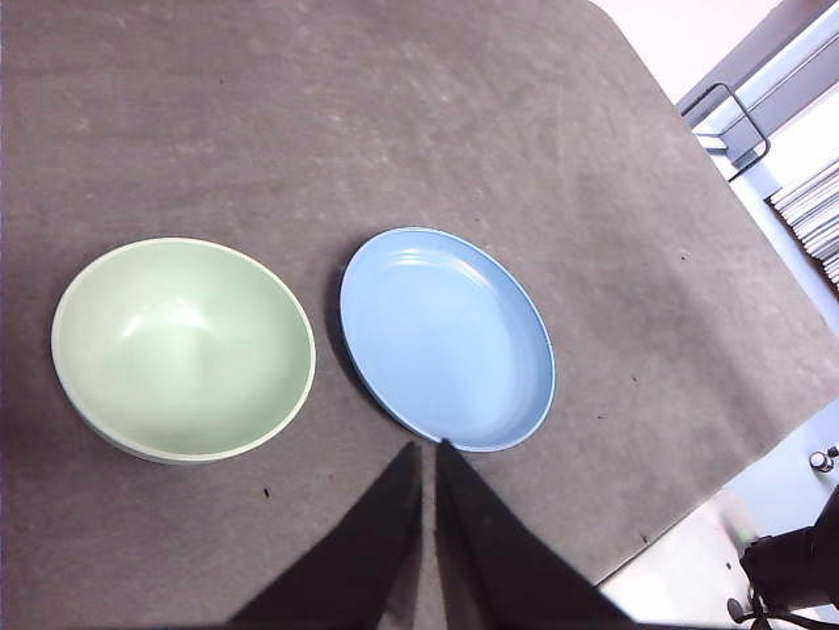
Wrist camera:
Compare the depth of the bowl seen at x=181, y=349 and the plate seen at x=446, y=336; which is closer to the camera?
the bowl
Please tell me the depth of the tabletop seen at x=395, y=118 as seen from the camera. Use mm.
614 mm
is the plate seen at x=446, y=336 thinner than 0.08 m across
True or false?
false
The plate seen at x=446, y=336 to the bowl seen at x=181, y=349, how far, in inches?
8.1 in
